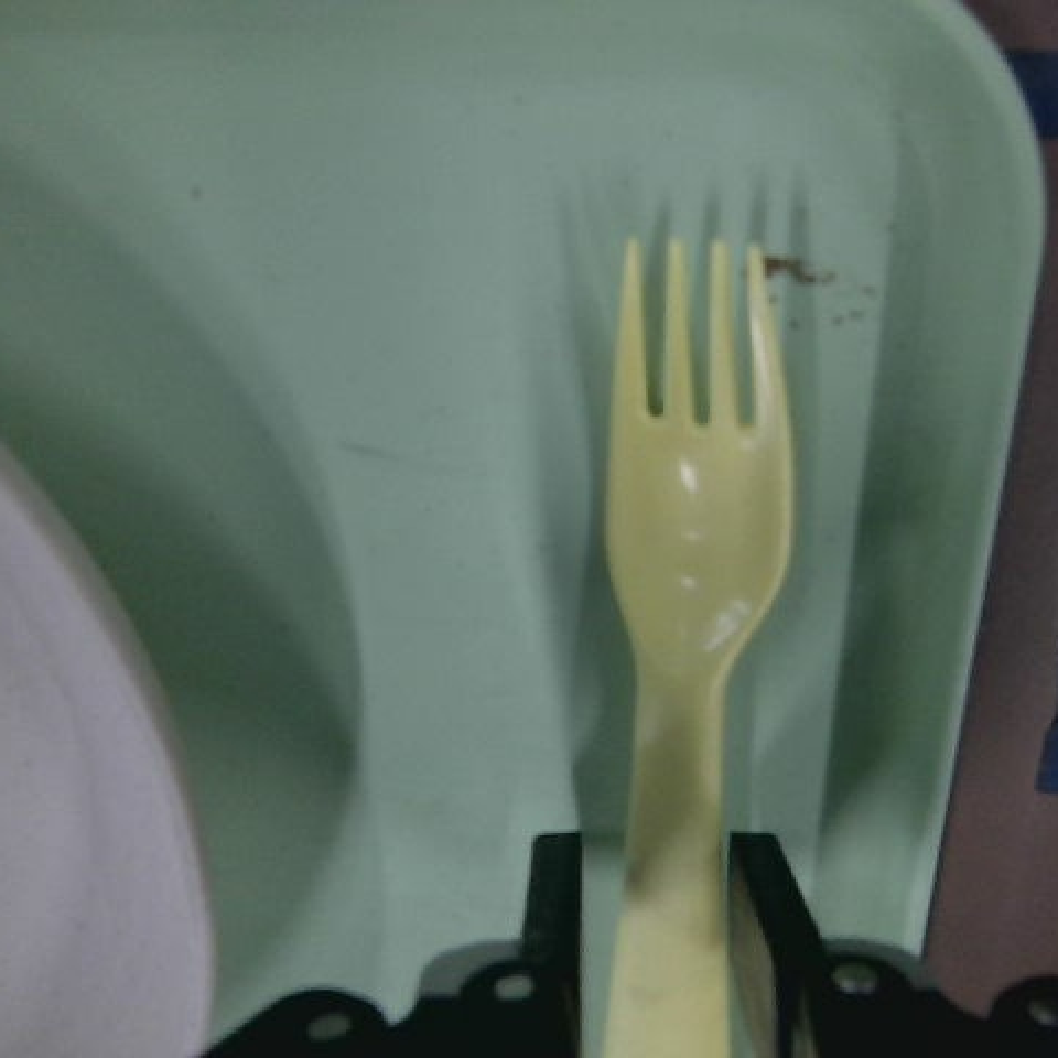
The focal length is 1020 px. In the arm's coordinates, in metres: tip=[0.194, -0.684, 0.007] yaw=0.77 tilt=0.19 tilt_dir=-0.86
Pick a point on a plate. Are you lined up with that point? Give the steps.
Plate: pixel (38, 913)
Spot straight below the gripper: (657, 905)
Offset right in the picture: about -0.096 m
Offset up in the picture: about 0.002 m
Picture right, in the arm's axes = (cos(yaw), sin(yaw)) = (cos(0.77), sin(0.77)) = (0.718, 0.696)
Picture up, in the arm's axes = (-sin(yaw), cos(yaw)) = (-0.696, 0.718)
Move = offset right * picture right + offset up * picture up = -0.096 * (0.718, 0.696) + 0.002 * (-0.696, 0.718) = (-0.070, -0.065) m
New position = tip + move = (0.194, -0.684) + (-0.070, -0.065) = (0.124, -0.749) m
Distance to move = sqrt((-0.070)^2 + (-0.065)^2) = 0.096 m
Lined up (within 0.02 m)? 0.096 >= 0.02, so no
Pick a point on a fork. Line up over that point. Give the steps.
Fork: pixel (699, 486)
Spot straight below the gripper: (657, 905)
Offset right in the picture: about 0.005 m
Offset up in the picture: about 0.069 m
Picture right, in the arm's axes = (cos(yaw), sin(yaw)) = (cos(0.77), sin(0.77)) = (0.718, 0.696)
Picture up, in the arm's axes = (-sin(yaw), cos(yaw)) = (-0.696, 0.718)
Move = offset right * picture right + offset up * picture up = 0.005 * (0.718, 0.696) + 0.069 * (-0.696, 0.718) = (-0.044, 0.053) m
New position = tip + move = (0.194, -0.684) + (-0.044, 0.053) = (0.150, -0.631) m
Distance to move = sqrt((-0.044)^2 + 0.053^2) = 0.069 m
Lined up before moving (within 0.02 m)? 0.069 >= 0.02, so no
